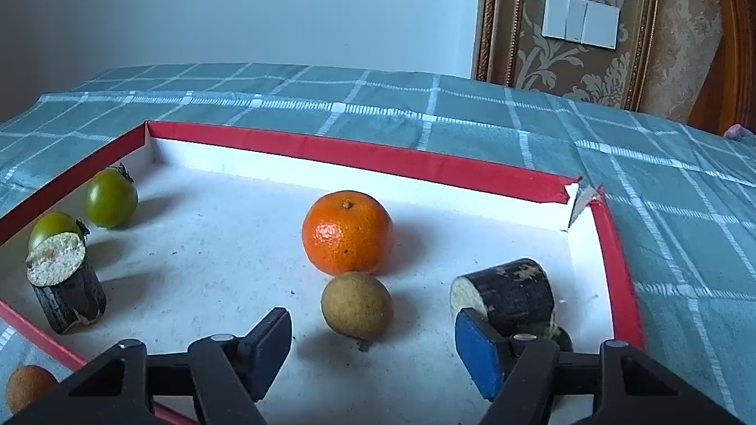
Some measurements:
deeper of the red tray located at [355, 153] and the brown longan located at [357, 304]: red tray
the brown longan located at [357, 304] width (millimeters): 29
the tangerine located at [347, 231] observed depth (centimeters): 18.7
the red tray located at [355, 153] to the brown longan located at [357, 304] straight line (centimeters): 12.2
